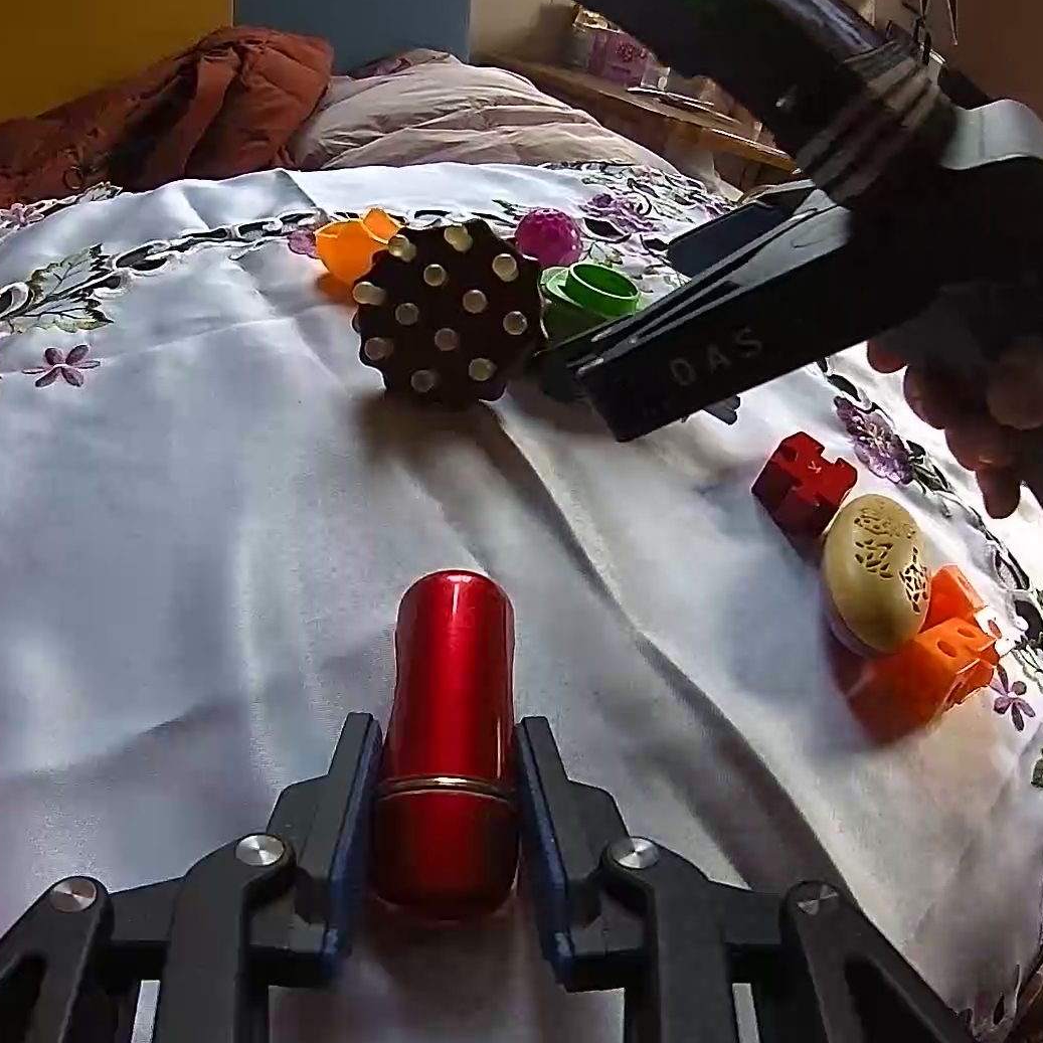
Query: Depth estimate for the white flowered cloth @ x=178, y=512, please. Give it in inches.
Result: 6.0 in
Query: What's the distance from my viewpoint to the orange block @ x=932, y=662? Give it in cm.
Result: 13.6 cm
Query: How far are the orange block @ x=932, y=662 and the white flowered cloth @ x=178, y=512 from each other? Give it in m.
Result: 0.215 m
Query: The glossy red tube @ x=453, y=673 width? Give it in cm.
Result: 2.3 cm
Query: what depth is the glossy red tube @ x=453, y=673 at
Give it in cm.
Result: 11.2 cm
